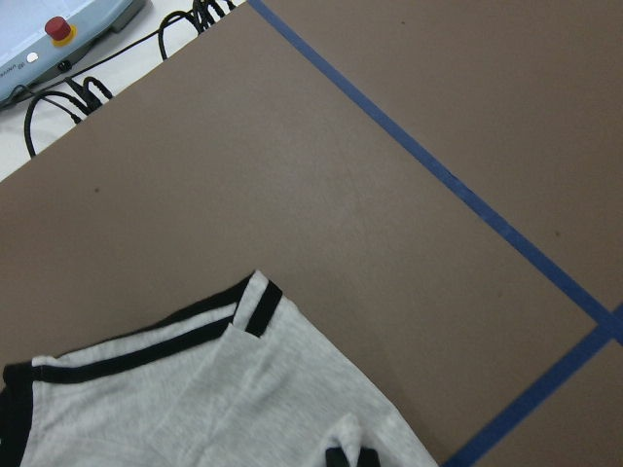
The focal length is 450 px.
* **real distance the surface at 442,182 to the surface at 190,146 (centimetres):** 20.9
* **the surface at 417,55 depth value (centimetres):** 36.8
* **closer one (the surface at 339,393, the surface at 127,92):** surface at 339,393
